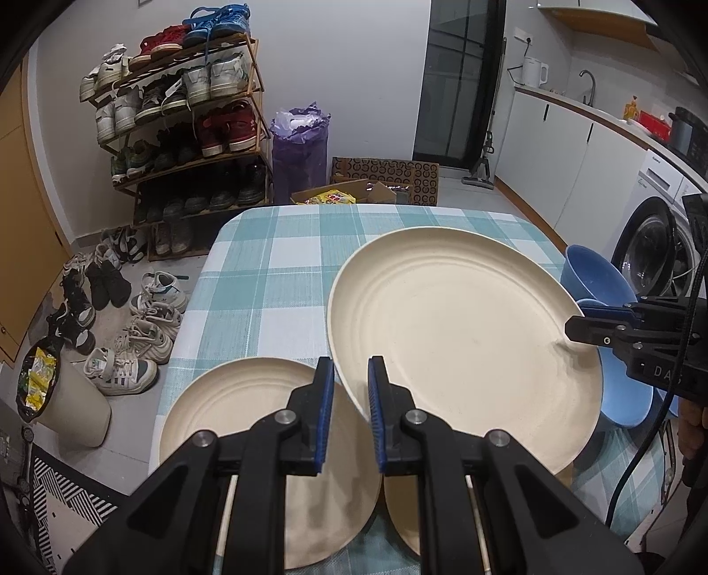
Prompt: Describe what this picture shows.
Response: Black grippers reach over a checkered table with cream plates and blue bowls, in a home with a shoe rack, scattered shoes and a kitchen area.

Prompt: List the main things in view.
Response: Cream plates, blue bowls, a checkered tablecloth, black grippers, shoes, a shoe rack, a purple bag, a trash bin, a washing machine and a kitchen counter.

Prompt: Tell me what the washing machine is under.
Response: The washing machine is under the kitchen counter.

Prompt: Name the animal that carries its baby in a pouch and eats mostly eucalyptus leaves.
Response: The koala

Prompt: As seen in the photo, which lies farther from the camera: point (x=240, y=202) or the purple bag at (x=301, y=151)? Answer in JSON.
Response: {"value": "point (x=240, y=202)"}

Prompt: Checking: how far is the shoe rack at (x=186, y=120) from my camera right now (millimeters)? Answer in JSON.
Response: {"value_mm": 735}

